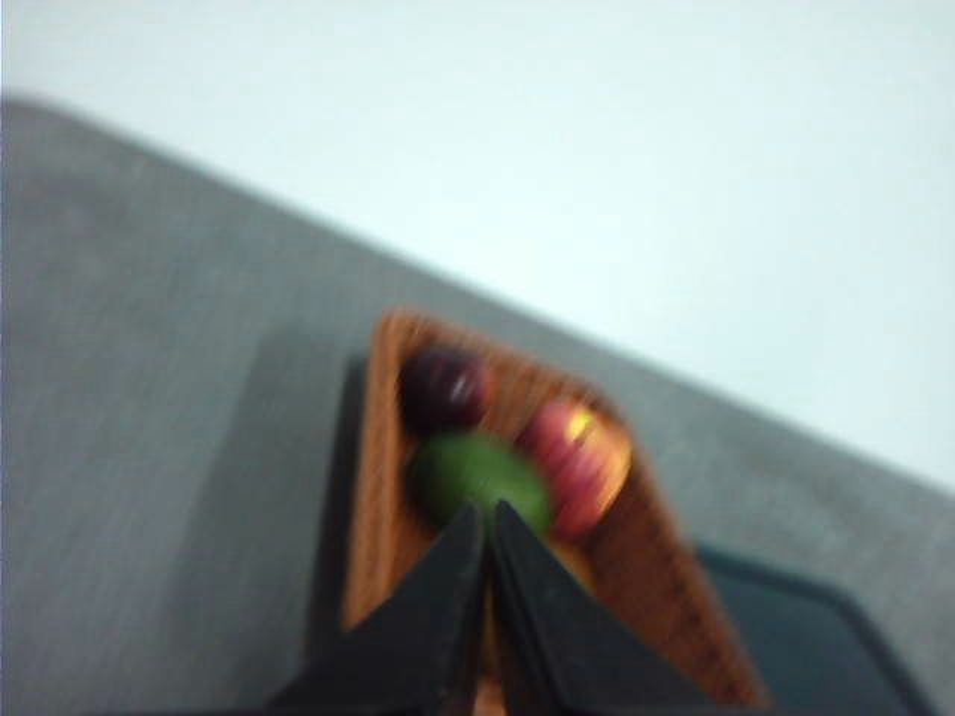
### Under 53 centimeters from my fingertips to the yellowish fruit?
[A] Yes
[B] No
A

